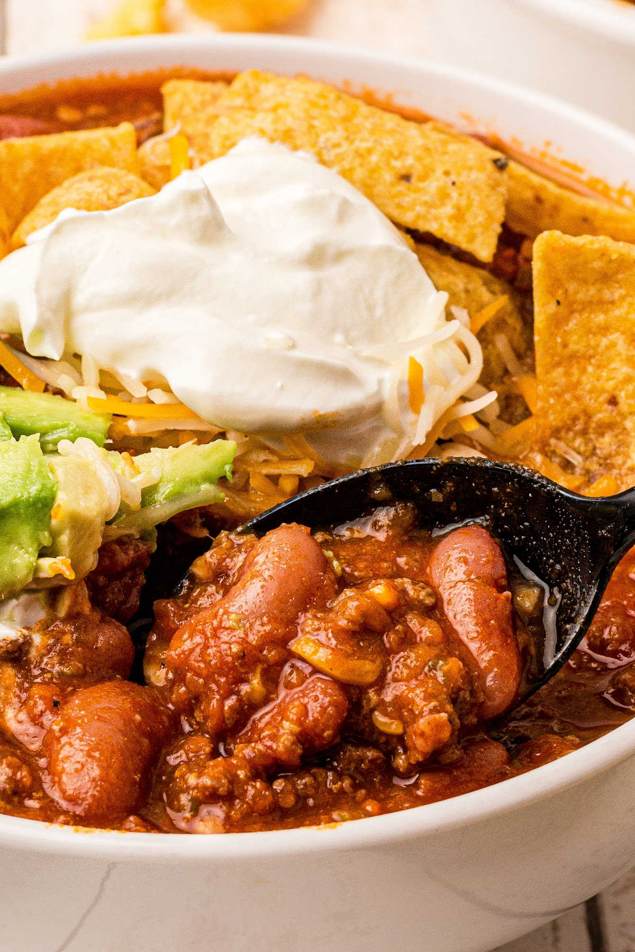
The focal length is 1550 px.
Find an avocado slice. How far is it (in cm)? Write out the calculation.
Pixel: (175, 483)
Endpoints: (108, 525), (235, 445)
Span in the image = sqrt((235 - 108)**2 + (525 - 445)**2) = 150 px
Physical span ~ 1.8 cm
Distance from the camera = focal length * physical span / span in the image = 1550 * 1.8 / 150 = 18.6 cm
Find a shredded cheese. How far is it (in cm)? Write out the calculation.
Pixel: (140, 409)
Endpoints: (87, 403), (199, 417)
Span in the image = sqrt((199 - 87)**2 + (417 - 403)**2) = 113 px
Physical span ~ 1.4 cm
Distance from the camera = focal length * physical span / span in the image = 1550 * 1.4 / 113 = 19.2 cm
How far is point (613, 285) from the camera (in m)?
0.210
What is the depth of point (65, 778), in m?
0.157
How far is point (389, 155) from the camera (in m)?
0.221
